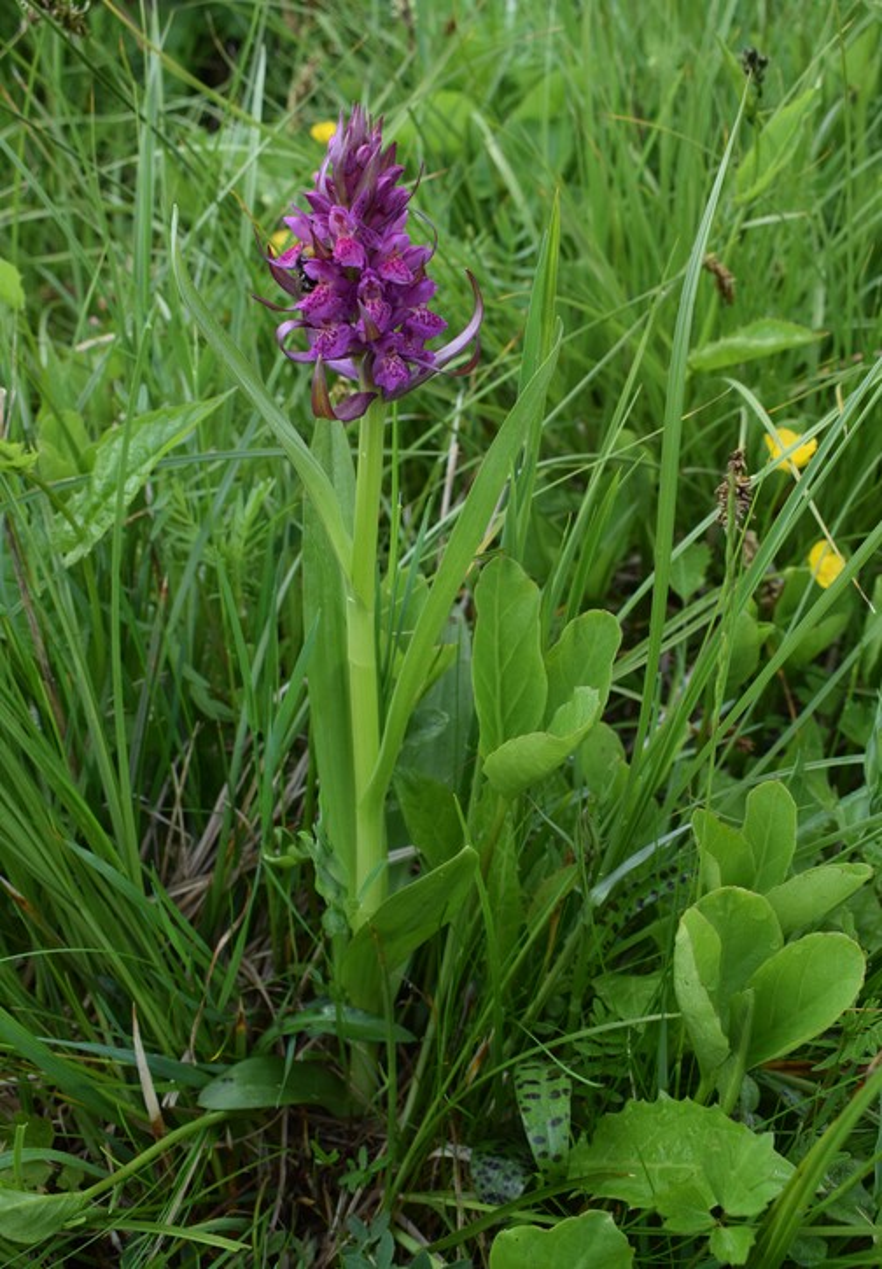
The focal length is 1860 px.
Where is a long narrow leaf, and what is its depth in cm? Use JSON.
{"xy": [457, 564], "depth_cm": 50.3}
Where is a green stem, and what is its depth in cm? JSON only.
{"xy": [368, 667], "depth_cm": 53.4}
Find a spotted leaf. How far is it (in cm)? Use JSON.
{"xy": [545, 1112], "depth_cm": 52.2}
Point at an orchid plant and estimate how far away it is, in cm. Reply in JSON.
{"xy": [343, 513], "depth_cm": 55.6}
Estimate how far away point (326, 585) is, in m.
0.550
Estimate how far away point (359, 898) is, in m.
0.547
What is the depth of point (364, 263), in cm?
50.0
